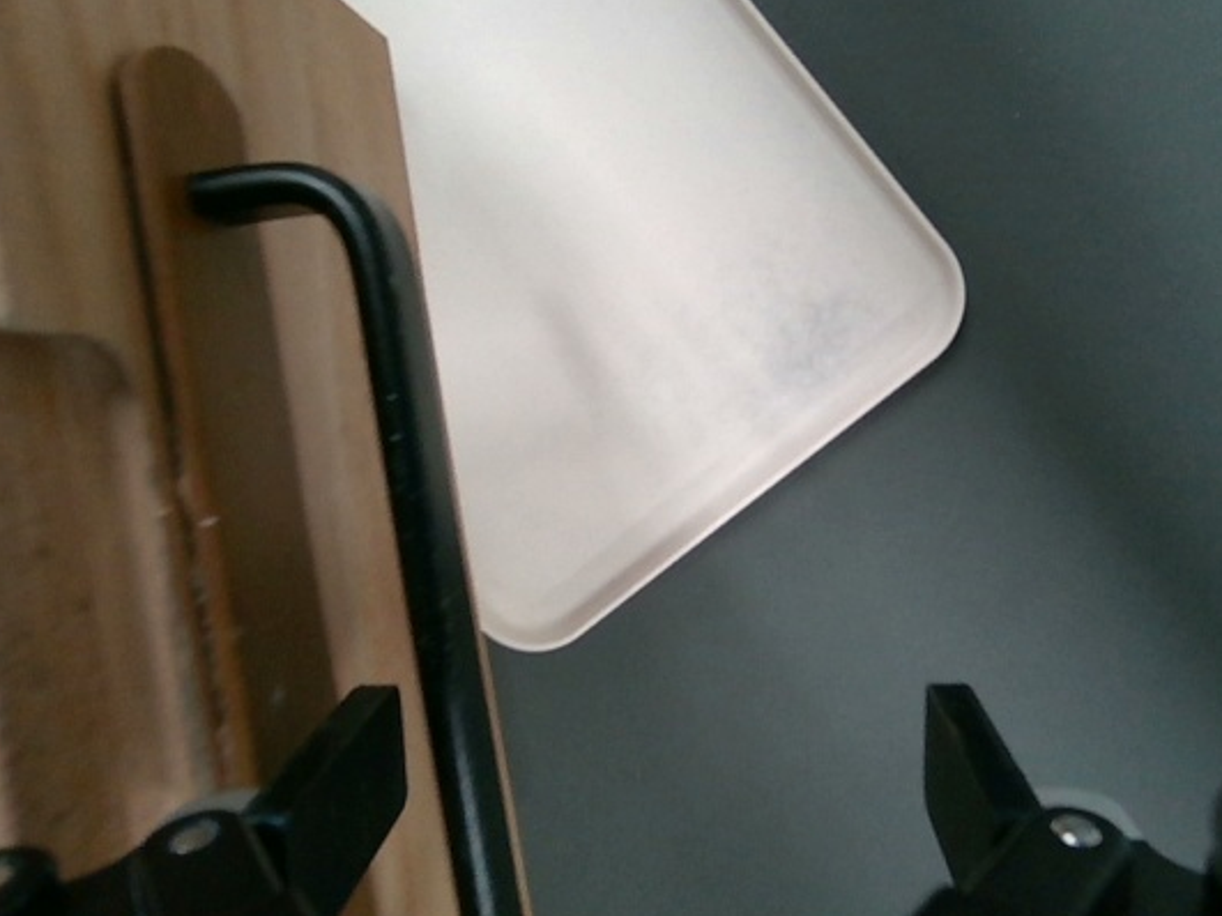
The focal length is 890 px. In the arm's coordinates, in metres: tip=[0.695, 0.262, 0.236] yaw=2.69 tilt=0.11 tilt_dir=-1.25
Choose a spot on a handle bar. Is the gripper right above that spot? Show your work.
Handle bar: pixel (413, 512)
Going straight down, the gripper lands at: (734, 487)
Gap right in the image: about -0.035 m
Gap up in the image: about 0.036 m (measured parallel to the ground, though from here the point appears below the landing spot)
Image right, in the arm's axes = (cos(yaw), sin(yaw)) = (cos(2.69), sin(2.69)) = (-0.900, 0.436)
Image up, in the arm's axes = (-sin(yaw), cos(yaw)) = (-0.436, -0.900)
Move = gap right * image right + gap up * image up = -0.035 * (-0.900, 0.436) + 0.036 * (-0.436, -0.900) = (0.016, -0.048) m
Target = tip + move = (0.695, 0.262) + (0.016, -0.048) = (0.711, 0.214) m
Distance to move = sqrt(0.016^2 + (-0.048)^2) = 0.051 m
Lined up (within 0.02 m)? 0.051 >= 0.02, so no
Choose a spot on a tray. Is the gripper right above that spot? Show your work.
Tray: pixel (652, 233)
Going straight down, the gripper lands at: (734, 487)
Gap right in the image: about -0.034 m
Gap up in the image: about 0.114 m
Image right, in the arm's axes = (cos(yaw), sin(yaw)) = (cos(2.69), sin(2.69)) = (-0.900, 0.436)
Image up, in the arm's axes = (-sin(yaw), cos(yaw)) = (-0.436, -0.900)
Move = gap right * image right + gap up * image up = -0.034 * (-0.900, 0.436) + 0.114 * (-0.436, -0.900) = (-0.019, -0.117) m
Target = tip + move = (0.695, 0.262) + (-0.019, -0.117) = (0.676, 0.145) m
Distance to move = sqrt((-0.019)^2 + (-0.117)^2) = 0.119 m
Lined up (within 0.02 m)? 0.119 >= 0.02, so no
